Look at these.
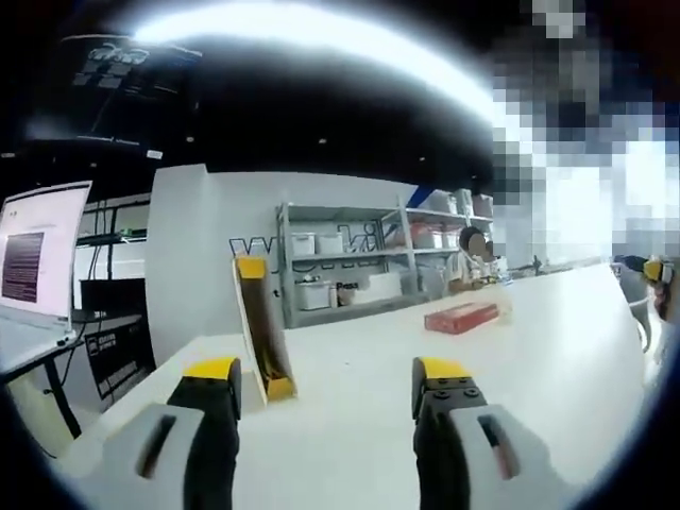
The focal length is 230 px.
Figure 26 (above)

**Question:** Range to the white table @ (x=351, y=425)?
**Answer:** The distance from the camera to the white table @ (x=351, y=425) is 0.8ft.

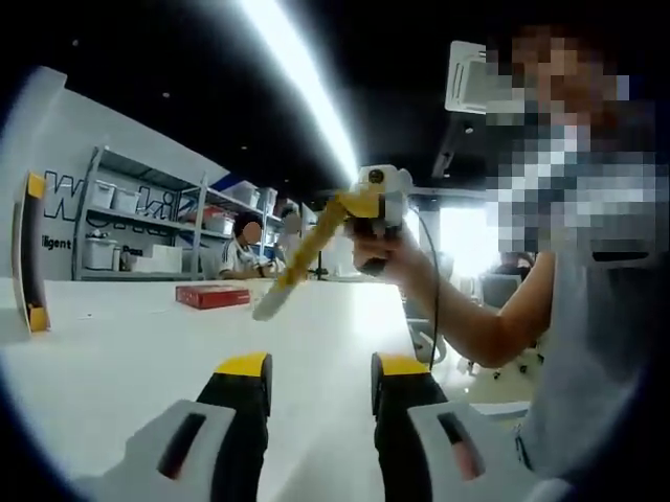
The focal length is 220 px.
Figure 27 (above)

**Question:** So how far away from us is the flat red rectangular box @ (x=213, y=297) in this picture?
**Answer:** The distance between the camera and the flat red rectangular box @ (x=213, y=297) comes out to 1.9ft.

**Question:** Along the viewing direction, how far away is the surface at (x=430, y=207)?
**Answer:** The estimated depth of the surface at (x=430, y=207) from the camera is 14.8ft.

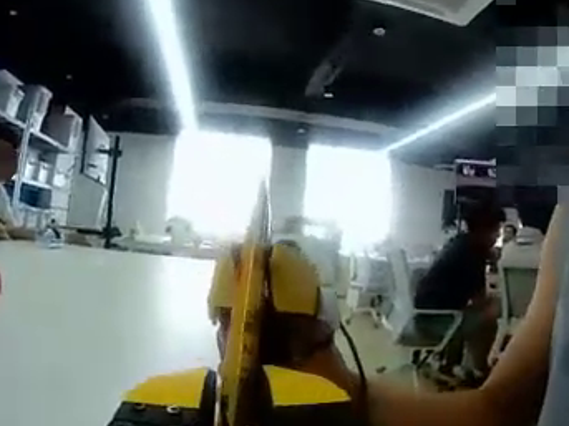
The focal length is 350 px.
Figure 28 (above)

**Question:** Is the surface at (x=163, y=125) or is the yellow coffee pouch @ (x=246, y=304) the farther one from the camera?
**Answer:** Comparing the surface at (x=163, y=125) with the yellow coffee pouch @ (x=246, y=304), the object at greater depth is the surface at (x=163, y=125).

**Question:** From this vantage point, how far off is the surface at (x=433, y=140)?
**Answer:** The surface at (x=433, y=140) lies at roughly 16.1ft from the camera.

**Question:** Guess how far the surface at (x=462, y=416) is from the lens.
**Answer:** The photo places the surface at (x=462, y=416) at a depth of 0.8ft.

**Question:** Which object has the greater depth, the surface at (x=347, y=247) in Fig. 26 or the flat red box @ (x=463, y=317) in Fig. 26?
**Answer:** Out of the surface at (x=347, y=247) in Fig. 26 and the flat red box @ (x=463, y=317) in Fig. 26, the one further from the camera is the surface at (x=347, y=247) in Fig. 26.

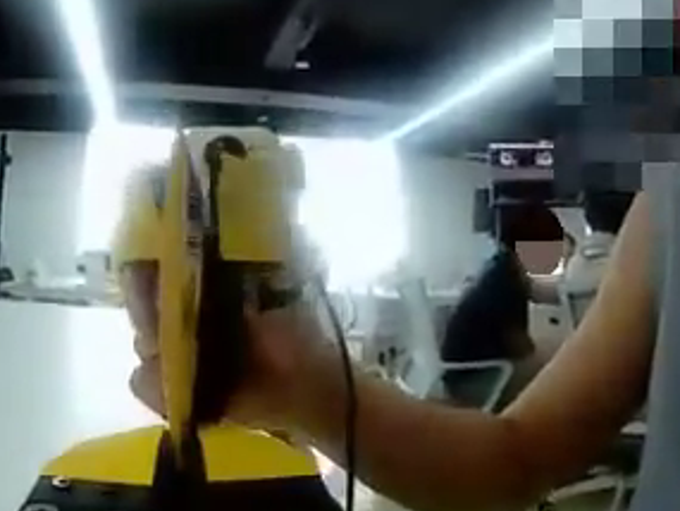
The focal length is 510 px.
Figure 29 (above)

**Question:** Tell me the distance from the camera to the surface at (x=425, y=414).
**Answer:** The surface at (x=425, y=414) sits 1.0ft from the camera.

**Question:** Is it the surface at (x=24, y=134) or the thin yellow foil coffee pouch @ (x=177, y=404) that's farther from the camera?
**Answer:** In terms of distance to the camera, between the surface at (x=24, y=134) and the thin yellow foil coffee pouch @ (x=177, y=404) the larger belongs to the surface at (x=24, y=134).

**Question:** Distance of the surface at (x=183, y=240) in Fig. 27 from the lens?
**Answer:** The z-distance from the camera to the surface at (x=183, y=240) in Fig. 27 is 9.1ft.

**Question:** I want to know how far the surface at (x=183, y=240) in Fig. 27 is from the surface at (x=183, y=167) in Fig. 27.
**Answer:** The distance from the surface at (x=183, y=240) in Fig. 27 to the surface at (x=183, y=167) in Fig. 27 is 3.7ft.

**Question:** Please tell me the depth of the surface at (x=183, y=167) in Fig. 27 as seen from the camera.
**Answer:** The camera depth at the surface at (x=183, y=167) in Fig. 27 is 8.7ft.

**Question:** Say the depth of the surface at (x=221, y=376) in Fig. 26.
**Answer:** The camera depth at the surface at (x=221, y=376) in Fig. 26 is 0.3ft.

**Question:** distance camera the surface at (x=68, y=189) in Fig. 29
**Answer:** Seen from the camera, the surface at (x=68, y=189) in Fig. 29 lies at a depth of 13.9ft.

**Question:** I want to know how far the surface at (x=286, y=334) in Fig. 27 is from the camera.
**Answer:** The distance from the camera to the surface at (x=286, y=334) in Fig. 27 is 1.5ft.

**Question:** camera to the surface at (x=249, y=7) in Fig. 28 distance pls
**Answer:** From where the picture was taken, the surface at (x=249, y=7) in Fig. 28 is about 8.5ft away.

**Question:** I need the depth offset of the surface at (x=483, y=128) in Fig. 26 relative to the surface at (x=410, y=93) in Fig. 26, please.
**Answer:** Along the depth axis, the surface at (x=483, y=128) in Fig. 26 lies beyond the surface at (x=410, y=93) in Fig. 26 by 1.1ft.

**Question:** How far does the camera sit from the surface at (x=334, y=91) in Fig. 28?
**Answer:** The estimated depth of the surface at (x=334, y=91) in Fig. 28 from the camera is 13.1ft.

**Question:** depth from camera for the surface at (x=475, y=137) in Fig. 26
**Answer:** The estimated depth of the surface at (x=475, y=137) in Fig. 26 from the camera is 8.5ft.

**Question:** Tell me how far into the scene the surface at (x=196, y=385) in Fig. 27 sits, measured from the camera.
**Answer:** Along the camera's viewing axis, the surface at (x=196, y=385) in Fig. 27 is 0.6ft out.

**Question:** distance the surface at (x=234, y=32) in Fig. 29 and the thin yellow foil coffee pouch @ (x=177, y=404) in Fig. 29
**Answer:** The estimated distance from the thin yellow foil coffee pouch @ (x=177, y=404) in Fig. 29 to the surface at (x=234, y=32) in Fig. 29 is 12.6ft.

